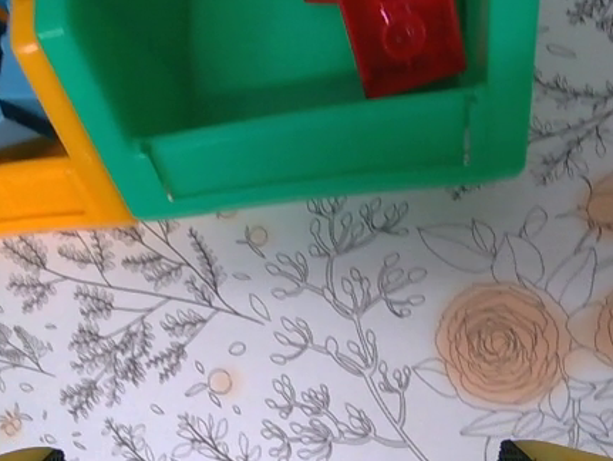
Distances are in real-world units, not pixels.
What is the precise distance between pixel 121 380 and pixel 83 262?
50mm

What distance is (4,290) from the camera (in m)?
0.23

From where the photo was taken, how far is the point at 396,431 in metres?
0.18

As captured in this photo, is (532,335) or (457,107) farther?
(532,335)

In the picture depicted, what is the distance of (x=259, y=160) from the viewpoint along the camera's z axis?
0.541 ft

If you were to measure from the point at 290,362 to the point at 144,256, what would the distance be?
0.07 meters

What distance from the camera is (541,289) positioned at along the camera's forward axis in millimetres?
178

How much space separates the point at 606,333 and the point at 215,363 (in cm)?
12.9

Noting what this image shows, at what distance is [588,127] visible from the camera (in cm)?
18.1

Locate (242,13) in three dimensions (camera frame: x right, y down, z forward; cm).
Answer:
(-2.4, -8.2, 21.3)

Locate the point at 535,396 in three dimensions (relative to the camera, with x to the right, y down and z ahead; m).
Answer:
(0.071, 0.052, 0.173)

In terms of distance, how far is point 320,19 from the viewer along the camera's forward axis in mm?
205

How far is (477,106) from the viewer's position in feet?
0.48

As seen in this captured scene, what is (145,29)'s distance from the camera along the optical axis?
0.601ft

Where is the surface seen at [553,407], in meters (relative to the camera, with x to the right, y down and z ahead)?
(0.076, 0.055, 0.171)

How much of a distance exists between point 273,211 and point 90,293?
0.08m

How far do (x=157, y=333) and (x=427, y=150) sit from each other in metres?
0.12

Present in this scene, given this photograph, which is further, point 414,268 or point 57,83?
point 414,268

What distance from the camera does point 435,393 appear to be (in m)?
0.18

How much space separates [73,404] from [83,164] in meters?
0.10
